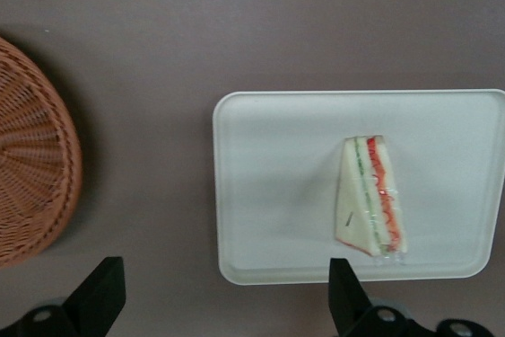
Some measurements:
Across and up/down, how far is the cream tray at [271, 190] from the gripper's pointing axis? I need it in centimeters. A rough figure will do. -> 3 cm to the right, 5 cm down
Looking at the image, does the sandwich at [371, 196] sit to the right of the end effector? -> yes
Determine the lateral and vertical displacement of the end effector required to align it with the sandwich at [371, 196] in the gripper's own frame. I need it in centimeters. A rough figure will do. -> 14 cm to the right, 4 cm down
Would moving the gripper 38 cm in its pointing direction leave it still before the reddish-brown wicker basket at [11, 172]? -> no
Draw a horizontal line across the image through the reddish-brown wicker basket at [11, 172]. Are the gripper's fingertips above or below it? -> below
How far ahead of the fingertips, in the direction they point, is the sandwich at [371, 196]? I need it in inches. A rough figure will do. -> approximately 9 in
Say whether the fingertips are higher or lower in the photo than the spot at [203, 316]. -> higher
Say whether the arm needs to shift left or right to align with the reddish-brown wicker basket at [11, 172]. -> left
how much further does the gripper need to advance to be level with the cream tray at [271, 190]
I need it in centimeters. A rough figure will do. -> approximately 29 cm
